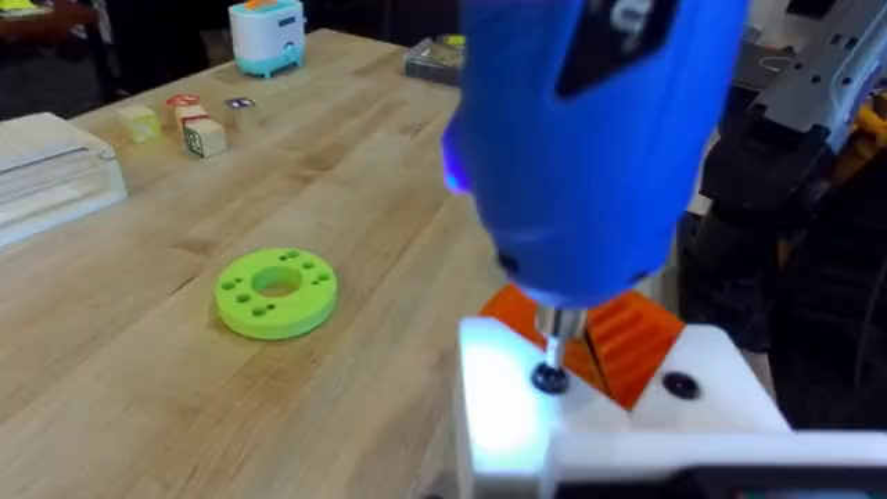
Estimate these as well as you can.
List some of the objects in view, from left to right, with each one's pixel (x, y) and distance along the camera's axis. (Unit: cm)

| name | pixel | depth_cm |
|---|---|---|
| wooden toy block | [142, 124] | 56.1 |
| wooden toy block | [185, 114] | 57.3 |
| wooden toy block | [204, 137] | 54.8 |
| wooden toy block | [241, 114] | 60.8 |
| toy toaster | [268, 35] | 73.4 |
| green plastic ring | [282, 293] | 39.6 |

